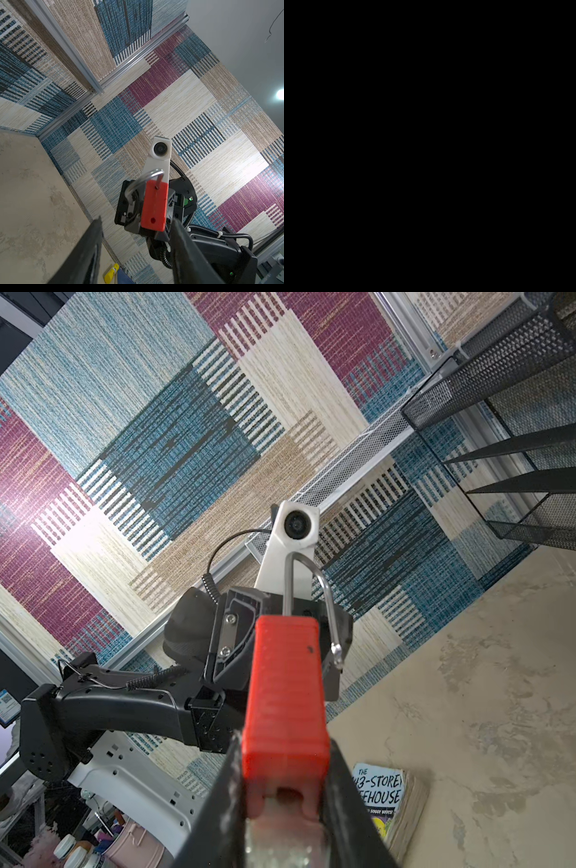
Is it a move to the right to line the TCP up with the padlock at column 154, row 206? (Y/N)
Y
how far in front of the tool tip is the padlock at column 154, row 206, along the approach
1.6in forward.
